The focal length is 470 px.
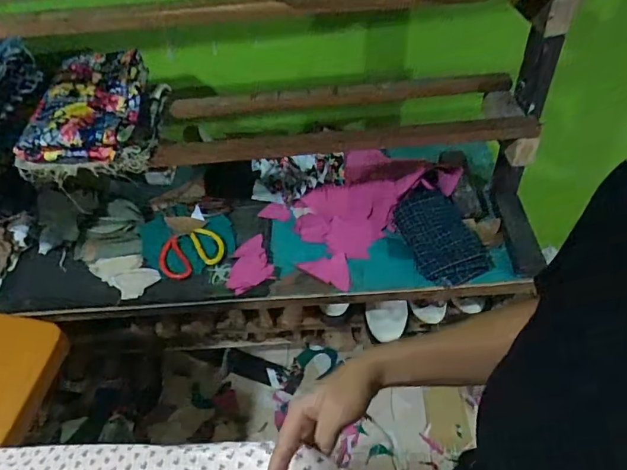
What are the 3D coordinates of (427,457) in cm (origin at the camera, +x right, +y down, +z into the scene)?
(30.6, 59.7, 126.5)

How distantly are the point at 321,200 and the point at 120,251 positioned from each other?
438 millimetres

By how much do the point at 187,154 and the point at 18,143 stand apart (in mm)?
267

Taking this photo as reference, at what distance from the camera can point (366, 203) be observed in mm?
1016

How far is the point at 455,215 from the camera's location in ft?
3.179

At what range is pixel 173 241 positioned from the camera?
3.170 feet

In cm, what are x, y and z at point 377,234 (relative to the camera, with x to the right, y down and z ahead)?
(13.4, -0.1, 99.0)

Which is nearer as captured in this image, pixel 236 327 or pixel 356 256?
pixel 356 256

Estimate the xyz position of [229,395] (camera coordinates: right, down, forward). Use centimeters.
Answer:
(-24.9, 47.7, 139.7)

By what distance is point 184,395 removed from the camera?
139.2 cm

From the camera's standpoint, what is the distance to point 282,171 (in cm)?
105.7

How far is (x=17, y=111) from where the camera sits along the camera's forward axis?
810 mm

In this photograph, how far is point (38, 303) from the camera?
2.944ft

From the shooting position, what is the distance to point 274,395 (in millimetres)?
1398

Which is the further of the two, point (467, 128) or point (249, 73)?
point (249, 73)

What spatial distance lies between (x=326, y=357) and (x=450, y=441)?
0.416 m

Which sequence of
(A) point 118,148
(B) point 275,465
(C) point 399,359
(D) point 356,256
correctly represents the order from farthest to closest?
(D) point 356,256, (A) point 118,148, (C) point 399,359, (B) point 275,465

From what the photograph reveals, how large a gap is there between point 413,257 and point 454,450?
26.53 inches

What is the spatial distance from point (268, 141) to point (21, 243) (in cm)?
61.8

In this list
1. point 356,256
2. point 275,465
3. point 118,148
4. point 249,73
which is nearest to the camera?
point 275,465

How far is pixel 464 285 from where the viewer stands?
90.1 cm

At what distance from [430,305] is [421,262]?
198 mm

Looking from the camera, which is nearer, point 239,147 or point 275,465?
point 275,465
